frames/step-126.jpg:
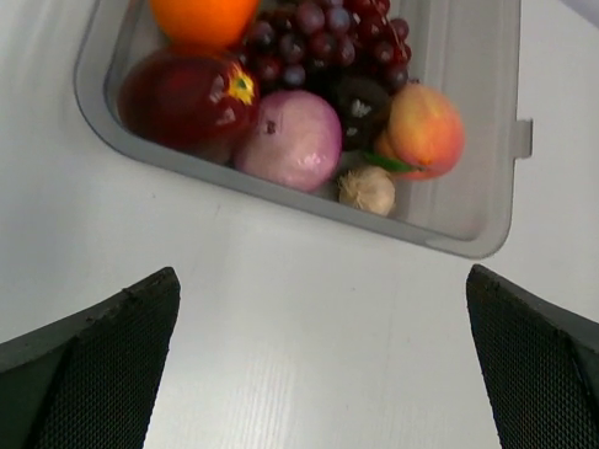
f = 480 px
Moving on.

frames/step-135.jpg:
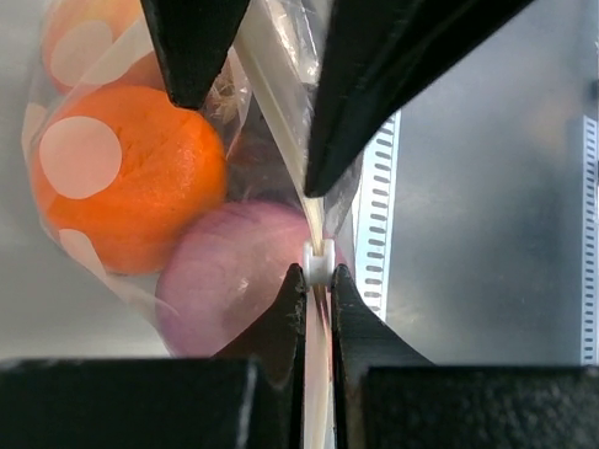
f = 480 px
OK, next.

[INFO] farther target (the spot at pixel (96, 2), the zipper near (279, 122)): The spot at pixel (96, 2)
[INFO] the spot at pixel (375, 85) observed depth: 97 millimetres
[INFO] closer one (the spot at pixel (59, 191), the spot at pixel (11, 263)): The spot at pixel (59, 191)
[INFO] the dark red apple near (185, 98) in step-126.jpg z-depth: 272 millimetres
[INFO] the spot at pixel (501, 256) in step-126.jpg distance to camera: 470 millimetres
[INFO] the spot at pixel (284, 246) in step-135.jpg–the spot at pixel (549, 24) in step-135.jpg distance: 592 millimetres
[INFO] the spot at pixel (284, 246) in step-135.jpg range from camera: 163 millimetres
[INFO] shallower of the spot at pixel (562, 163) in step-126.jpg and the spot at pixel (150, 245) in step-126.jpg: The spot at pixel (150, 245) in step-126.jpg
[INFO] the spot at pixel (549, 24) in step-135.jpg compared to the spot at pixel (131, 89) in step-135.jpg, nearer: The spot at pixel (131, 89) in step-135.jpg
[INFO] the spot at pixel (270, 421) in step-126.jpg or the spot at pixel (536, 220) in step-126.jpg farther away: The spot at pixel (536, 220) in step-126.jpg
